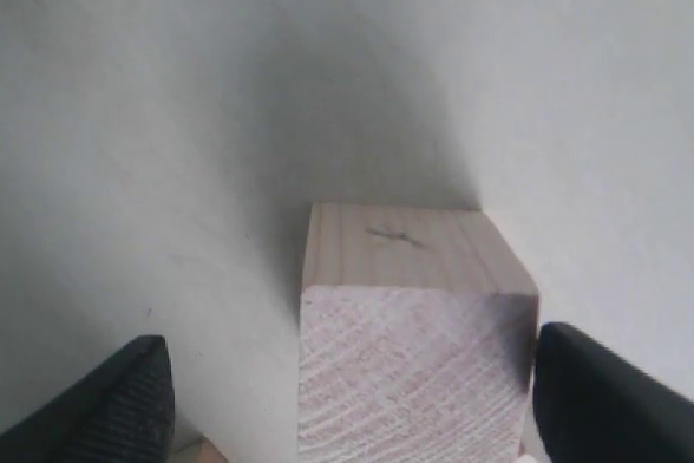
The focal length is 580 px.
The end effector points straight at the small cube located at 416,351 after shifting 1.4 centimeters to the right and 0.4 centimeters up.
